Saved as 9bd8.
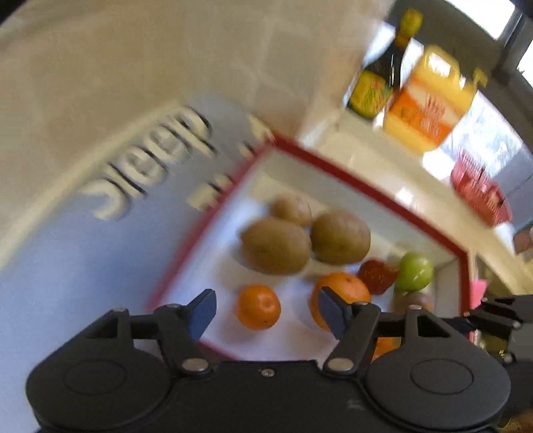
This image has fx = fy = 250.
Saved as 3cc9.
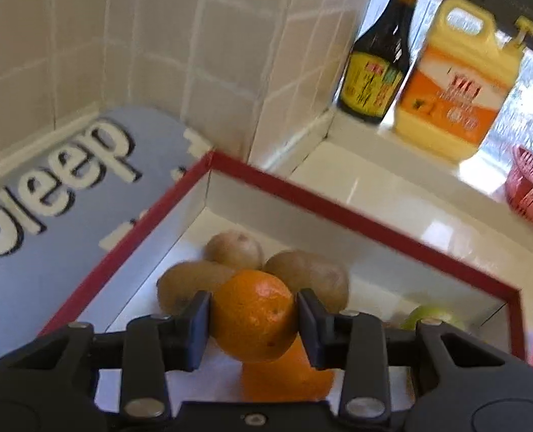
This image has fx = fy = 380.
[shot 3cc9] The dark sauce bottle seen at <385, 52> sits 0.462 m from the camera.
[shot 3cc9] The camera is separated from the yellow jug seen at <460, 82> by 0.439 m.
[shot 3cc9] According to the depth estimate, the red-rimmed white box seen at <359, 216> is 0.292 m from the camera.
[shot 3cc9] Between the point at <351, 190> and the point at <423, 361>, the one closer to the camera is the point at <423, 361>.
